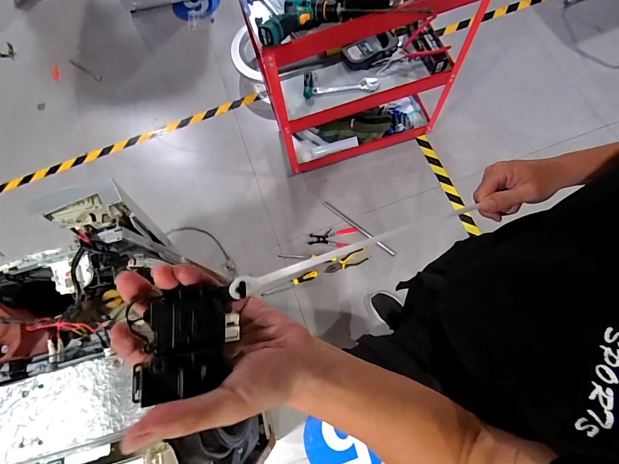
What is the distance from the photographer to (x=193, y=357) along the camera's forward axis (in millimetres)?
188

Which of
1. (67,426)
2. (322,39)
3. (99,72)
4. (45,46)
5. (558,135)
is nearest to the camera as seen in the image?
(67,426)

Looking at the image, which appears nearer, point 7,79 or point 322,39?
point 322,39

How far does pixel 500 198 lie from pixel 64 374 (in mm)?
663

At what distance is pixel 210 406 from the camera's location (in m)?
0.173

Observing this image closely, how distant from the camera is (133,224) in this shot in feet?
1.912

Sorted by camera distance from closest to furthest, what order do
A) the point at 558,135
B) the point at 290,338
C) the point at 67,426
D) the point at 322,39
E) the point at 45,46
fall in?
the point at 290,338 → the point at 67,426 → the point at 322,39 → the point at 558,135 → the point at 45,46

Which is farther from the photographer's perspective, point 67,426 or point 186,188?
point 186,188

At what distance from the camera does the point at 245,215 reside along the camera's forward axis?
1.291m

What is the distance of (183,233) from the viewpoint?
4.369ft

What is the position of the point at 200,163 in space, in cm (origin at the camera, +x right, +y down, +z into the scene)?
(-49.8, -31.2, 143.2)

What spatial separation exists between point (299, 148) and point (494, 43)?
892 millimetres

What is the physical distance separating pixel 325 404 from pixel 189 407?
10.6 cm

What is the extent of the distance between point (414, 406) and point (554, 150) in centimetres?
123.8

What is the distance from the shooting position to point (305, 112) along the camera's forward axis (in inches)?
43.21

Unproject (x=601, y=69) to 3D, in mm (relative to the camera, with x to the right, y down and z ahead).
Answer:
(1088, -604, 1172)

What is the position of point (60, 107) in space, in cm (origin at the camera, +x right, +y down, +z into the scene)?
(-118.9, -59.5, 149.7)

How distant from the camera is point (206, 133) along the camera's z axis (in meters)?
1.439

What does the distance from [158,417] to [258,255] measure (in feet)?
3.726

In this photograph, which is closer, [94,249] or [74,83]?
[94,249]

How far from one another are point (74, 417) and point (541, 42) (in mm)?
1799

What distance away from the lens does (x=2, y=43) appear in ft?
4.870

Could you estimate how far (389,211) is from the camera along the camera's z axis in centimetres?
125.7
